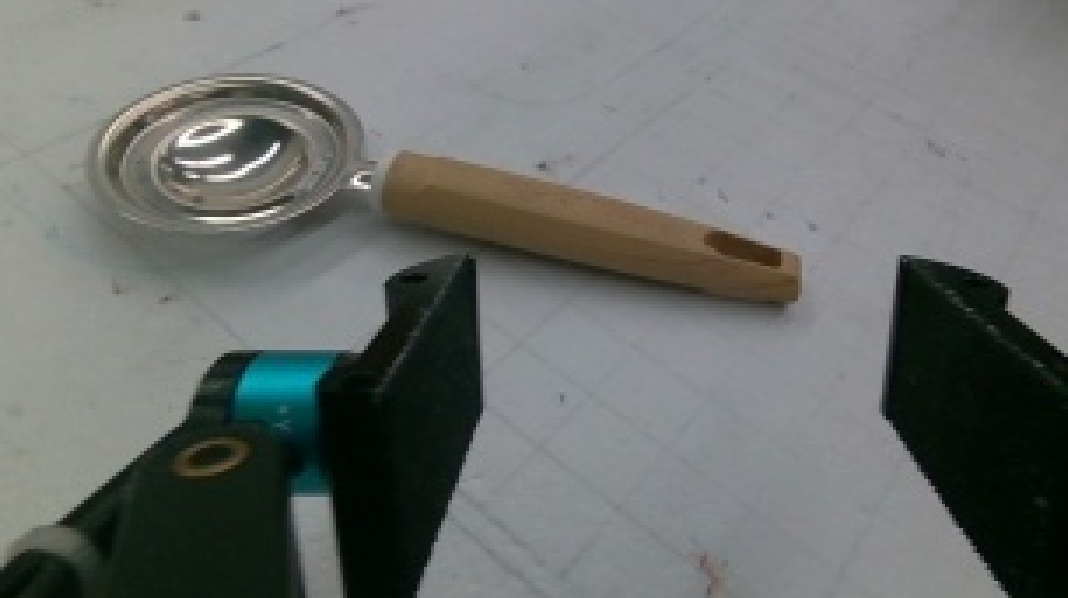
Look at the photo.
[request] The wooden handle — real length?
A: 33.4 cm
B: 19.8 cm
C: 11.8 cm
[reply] C
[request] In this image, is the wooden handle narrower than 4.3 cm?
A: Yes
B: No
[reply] A
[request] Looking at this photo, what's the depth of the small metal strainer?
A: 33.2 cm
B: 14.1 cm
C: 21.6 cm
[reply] C
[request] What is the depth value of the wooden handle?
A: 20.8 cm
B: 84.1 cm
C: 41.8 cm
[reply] A
